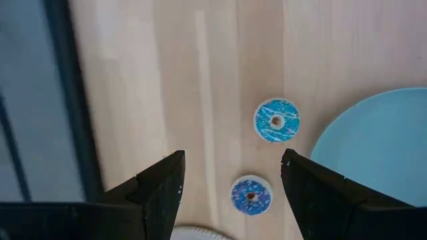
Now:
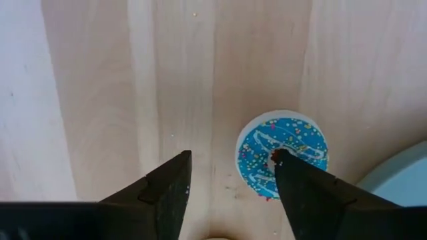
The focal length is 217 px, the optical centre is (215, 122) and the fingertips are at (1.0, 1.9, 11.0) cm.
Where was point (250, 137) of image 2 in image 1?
[260, 110]
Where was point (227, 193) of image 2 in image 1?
[252, 147]
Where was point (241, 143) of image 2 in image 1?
[256, 114]
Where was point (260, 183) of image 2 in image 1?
[267, 133]
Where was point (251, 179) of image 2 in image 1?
[262, 131]
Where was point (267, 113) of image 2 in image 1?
[269, 98]
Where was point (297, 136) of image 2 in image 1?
[282, 107]
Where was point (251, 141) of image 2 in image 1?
[260, 111]
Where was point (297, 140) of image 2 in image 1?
[282, 109]
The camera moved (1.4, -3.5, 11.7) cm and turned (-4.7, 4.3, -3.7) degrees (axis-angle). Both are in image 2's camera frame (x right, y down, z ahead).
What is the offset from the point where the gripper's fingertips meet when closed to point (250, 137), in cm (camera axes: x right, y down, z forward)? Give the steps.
Match in image 1: (260, 110)
Lens distortion: small
Without the rotation = (260, 110) rotated by (4.7, -4.3, 3.7) degrees = (245, 95)
Shift in y = 95 - 137 = -42 px
Pixels from centre = 95 - 122 = -27 px
Depth = (focal length * move down - pixels from centre * move ahead) / shift = (217 * (-3.5) - (-27) * 11.7) / (-42) = (-759.5 - (-315.9)) / (-42) = -443.6 / (-42) = 10.6 cm
Right of the camera = (x - centre x) * depth / focal length = (250 - 215) * 10.6 / 217 = 1.7 cm
Down from the camera = (y - centre y) * depth / focal length = (137 - 122) * 10.6 / 217 = 0.7 cm
Offset = (right, down, depth) - fingertips = (1.7, 0.7, 10.6) - (1.0, 1.9, 11.0) = (0.7, -1.2, -0.4) cm
Would the fingertips close on that exact spot? maybe
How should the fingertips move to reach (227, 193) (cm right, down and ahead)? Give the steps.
Match in image 1: (252, 147)
Lens distortion: small
Without the rotation = (252, 147) rotated by (4.7, -4.3, 3.7) degrees = (234, 131)
Shift in y = 131 - 193 = -62 px
Pixels from centre = 131 - 122 = 9 px
Depth = (focal length * move down - pixels from centre * move ahead) / shift = (217 * (-3.5) - 9 * 11.7) / (-62) = (-759.5 - 105.3) / (-62) = -864.8 / (-62) = 13.9 cm
Right of the camera = (x - centre x) * depth / focal length = (227 - 215) * 13.9 / 217 = 0.8 cm
Down from the camera = (y - centre y) * depth / focal length = (193 - 122) * 13.9 / 217 = 4.5 cm
Offset = (right, down, depth) - fingertips = (0.8, 4.5, 13.9) - (1.0, 1.9, 11.0) = (-0.2, 2.6, 2.9) cm
Would the fingertips close on that exact spot? no
